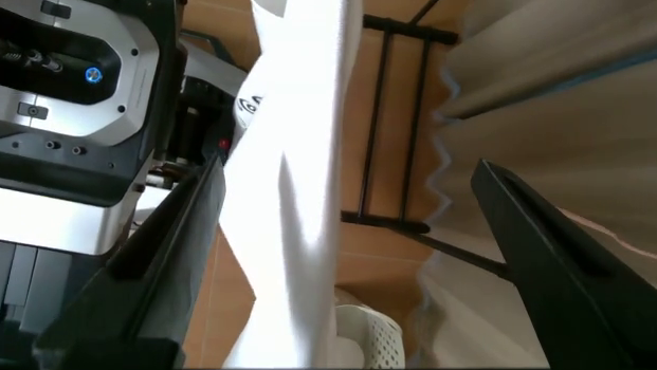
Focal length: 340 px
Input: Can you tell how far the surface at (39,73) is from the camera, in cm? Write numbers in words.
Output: Thirty-six centimetres.
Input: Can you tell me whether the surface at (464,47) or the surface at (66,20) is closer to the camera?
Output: The surface at (66,20).
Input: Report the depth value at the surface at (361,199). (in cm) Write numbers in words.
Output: One hundred twenty-nine centimetres.
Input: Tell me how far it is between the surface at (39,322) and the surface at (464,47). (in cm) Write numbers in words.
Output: One hundred thirty-one centimetres.
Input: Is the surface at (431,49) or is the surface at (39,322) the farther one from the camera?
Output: The surface at (431,49).
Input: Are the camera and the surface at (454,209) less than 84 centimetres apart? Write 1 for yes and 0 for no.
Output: 0
